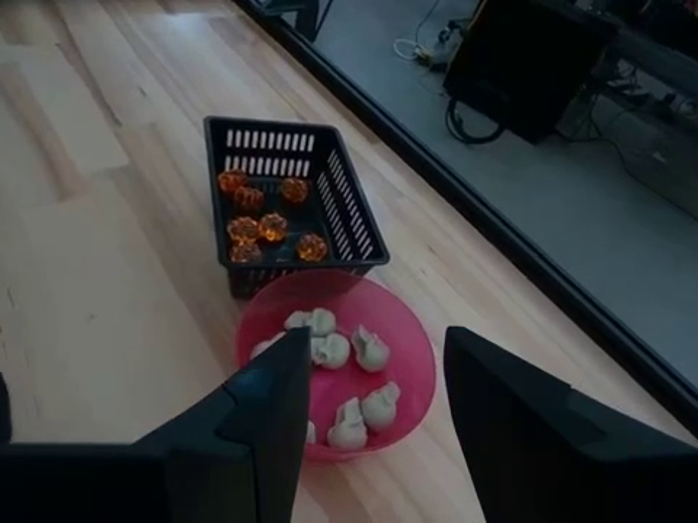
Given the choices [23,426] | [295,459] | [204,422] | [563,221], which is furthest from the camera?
[563,221]

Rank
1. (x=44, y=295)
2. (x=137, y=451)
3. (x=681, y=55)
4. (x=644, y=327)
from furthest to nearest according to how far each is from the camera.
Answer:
(x=681, y=55), (x=644, y=327), (x=44, y=295), (x=137, y=451)

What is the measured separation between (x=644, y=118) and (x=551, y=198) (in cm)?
96.5

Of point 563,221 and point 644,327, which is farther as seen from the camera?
point 563,221

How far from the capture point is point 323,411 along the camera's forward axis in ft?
0.939

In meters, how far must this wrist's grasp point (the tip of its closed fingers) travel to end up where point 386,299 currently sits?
0.209

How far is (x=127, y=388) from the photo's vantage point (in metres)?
0.266

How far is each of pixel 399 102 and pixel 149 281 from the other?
2.122 metres

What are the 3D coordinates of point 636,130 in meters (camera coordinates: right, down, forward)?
(1.659, -0.763, 2.788)

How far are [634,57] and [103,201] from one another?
8.561 ft

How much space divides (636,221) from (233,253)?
2.232 m

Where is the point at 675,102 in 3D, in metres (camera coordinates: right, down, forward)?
(1.746, -0.855, 2.587)

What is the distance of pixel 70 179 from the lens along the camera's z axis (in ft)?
1.170

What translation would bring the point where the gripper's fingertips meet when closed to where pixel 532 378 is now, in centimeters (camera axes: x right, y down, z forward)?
(2.4, 0.0, -3.1)

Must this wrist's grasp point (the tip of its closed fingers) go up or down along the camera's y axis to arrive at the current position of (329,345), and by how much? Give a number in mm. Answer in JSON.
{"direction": "down", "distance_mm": 34}

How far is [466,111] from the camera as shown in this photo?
236.2 cm

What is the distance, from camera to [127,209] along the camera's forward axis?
35.2cm

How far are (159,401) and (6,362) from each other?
8.8 centimetres

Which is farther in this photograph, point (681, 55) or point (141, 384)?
point (681, 55)

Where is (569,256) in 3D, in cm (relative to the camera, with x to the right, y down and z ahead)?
(83.1, -2.0, 181.7)

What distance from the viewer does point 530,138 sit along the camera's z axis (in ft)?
7.733

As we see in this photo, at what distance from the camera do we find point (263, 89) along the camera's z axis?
516mm

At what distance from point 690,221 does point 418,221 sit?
7.787 feet

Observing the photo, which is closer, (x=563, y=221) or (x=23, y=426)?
(x=23, y=426)

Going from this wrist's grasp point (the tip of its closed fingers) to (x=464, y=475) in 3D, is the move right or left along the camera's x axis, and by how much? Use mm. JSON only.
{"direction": "right", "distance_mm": 64}

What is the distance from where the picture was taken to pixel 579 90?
2.202 meters

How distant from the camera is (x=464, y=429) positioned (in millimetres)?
92
